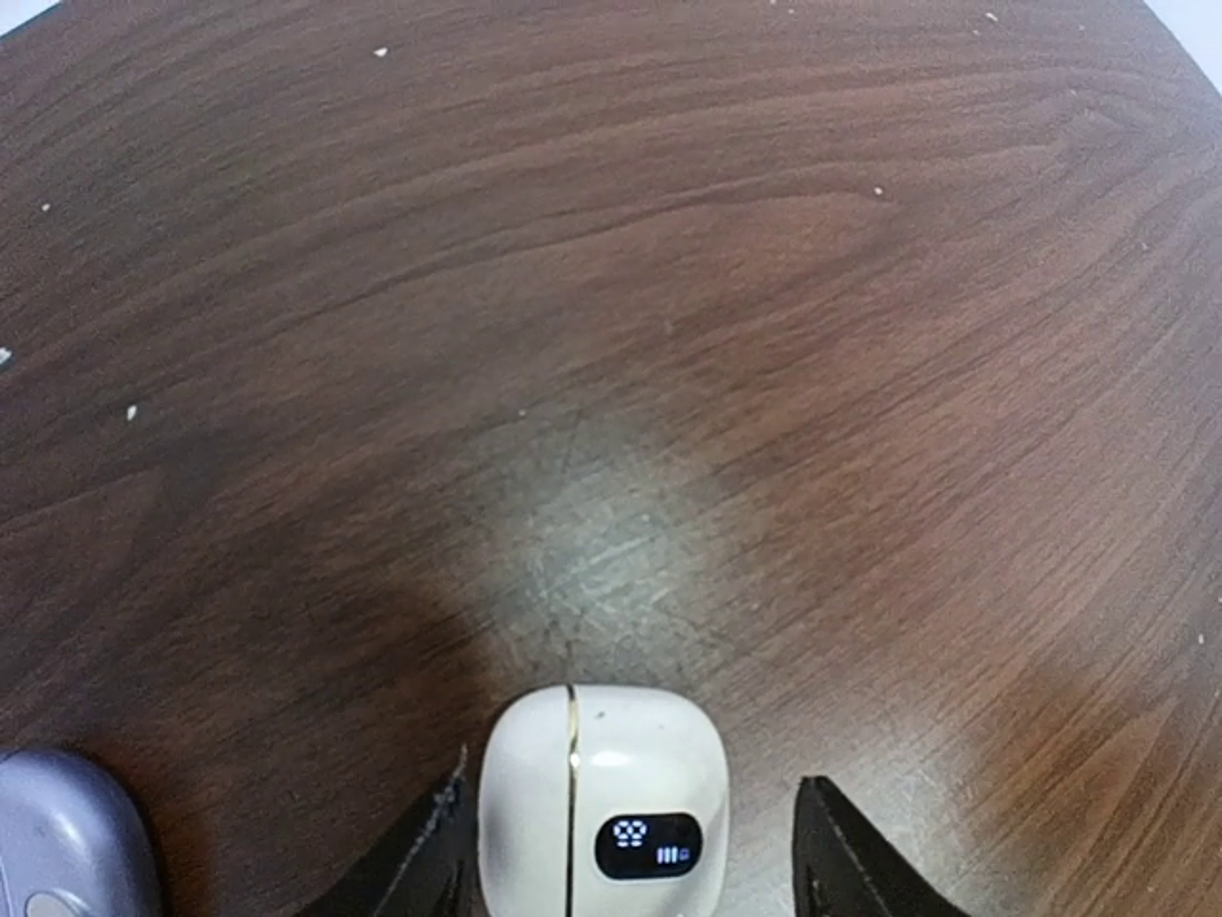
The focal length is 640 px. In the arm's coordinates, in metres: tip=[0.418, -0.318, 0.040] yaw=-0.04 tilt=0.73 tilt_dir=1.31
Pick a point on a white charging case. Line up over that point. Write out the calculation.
White charging case: at (602, 803)
Spot straight below the gripper: (630, 807)
Error right in the picture ≈ -0.004 m
Error up in the picture ≈ 0.001 m
Picture right, in the arm's axes = (cos(yaw), sin(yaw)) = (cos(-0.04), sin(-0.04)) = (0.999, -0.040)
Picture up, in the arm's axes = (-sin(yaw), cos(yaw)) = (0.040, 0.999)
Move = error right × picture right + error up × picture up = -0.004 × (0.999, -0.040) + 0.001 × (0.040, 0.999) = (-0.004, 0.001) m
New position = tip + move = (0.418, -0.318) + (-0.004, 0.001) = (0.414, -0.317) m
Length of the move = √((-0.004)² + 0.001²) = 0.004 m
Lined up before the move (within 0.02 m)? 0.004 < 0.02, so yes
